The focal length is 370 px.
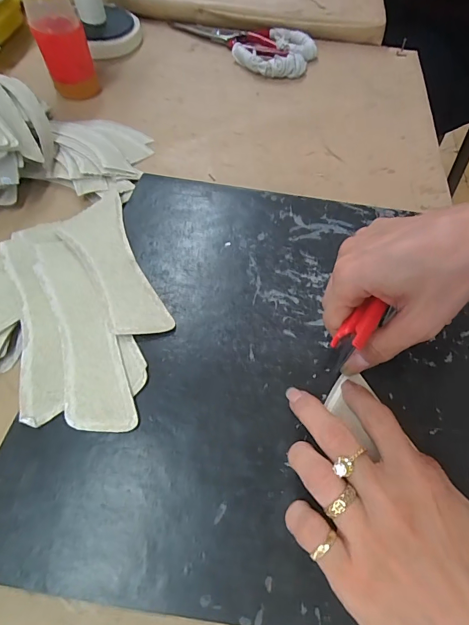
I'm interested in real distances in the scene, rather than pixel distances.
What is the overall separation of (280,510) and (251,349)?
101mm

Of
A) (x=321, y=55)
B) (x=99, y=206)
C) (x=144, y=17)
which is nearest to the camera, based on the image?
(x=99, y=206)

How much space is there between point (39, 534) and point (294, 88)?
1.690 ft

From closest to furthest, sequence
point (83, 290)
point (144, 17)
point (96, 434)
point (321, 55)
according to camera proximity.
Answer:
point (96, 434)
point (83, 290)
point (321, 55)
point (144, 17)

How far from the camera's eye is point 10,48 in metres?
0.489

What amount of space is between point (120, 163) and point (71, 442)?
0.265 m

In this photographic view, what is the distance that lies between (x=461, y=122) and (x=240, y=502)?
0.952 meters

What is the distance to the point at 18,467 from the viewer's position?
22.9cm

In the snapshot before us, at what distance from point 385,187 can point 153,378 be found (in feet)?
0.991

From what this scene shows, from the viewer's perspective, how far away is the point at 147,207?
33.2 cm

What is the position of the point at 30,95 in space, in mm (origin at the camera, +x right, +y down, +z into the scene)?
(-192, -208, 373)

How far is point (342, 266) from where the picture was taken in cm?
21.2

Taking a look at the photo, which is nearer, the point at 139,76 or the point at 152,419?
the point at 152,419

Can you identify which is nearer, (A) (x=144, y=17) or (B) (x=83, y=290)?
(B) (x=83, y=290)

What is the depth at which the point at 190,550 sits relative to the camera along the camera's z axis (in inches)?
8.08

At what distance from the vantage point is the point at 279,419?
23.6 cm

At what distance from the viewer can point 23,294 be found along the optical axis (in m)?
0.288

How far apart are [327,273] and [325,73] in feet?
1.192

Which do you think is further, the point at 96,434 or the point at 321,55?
the point at 321,55

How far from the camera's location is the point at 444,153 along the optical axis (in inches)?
60.58

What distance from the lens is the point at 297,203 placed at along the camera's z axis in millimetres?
332

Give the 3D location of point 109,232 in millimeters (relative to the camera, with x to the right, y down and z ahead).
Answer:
(-99, -65, 313)

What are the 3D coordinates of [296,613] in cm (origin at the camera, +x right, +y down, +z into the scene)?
(3.2, 15.1, 18.8)
